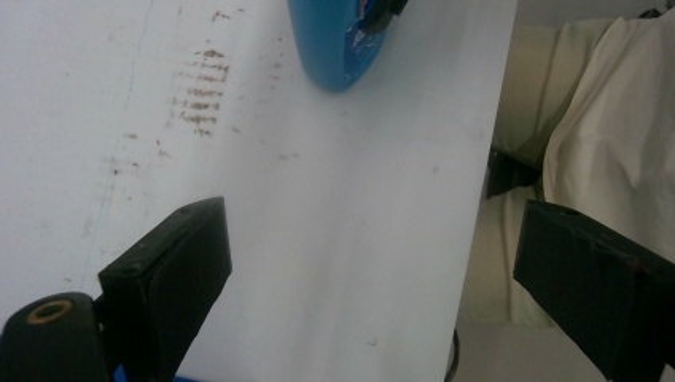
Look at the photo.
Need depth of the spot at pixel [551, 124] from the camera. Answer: 40.9 cm
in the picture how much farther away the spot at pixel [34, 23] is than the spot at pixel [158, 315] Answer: 22.2 cm
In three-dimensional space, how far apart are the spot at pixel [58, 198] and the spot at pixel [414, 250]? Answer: 29.1 cm
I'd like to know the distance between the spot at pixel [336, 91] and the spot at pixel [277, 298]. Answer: 17.1 cm
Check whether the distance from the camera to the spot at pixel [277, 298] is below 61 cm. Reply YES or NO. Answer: YES
